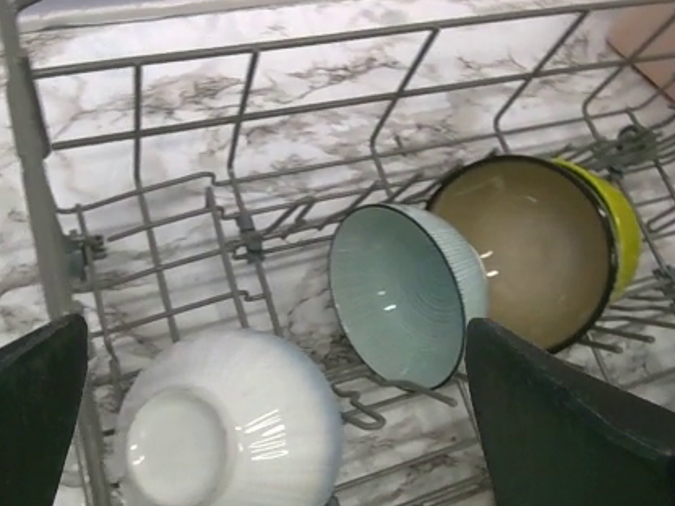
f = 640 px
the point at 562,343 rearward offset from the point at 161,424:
8.3 centimetres
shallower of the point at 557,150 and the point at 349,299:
the point at 349,299
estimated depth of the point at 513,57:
60.4 centimetres
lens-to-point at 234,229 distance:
46.5 centimetres
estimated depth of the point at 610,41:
63.6 centimetres
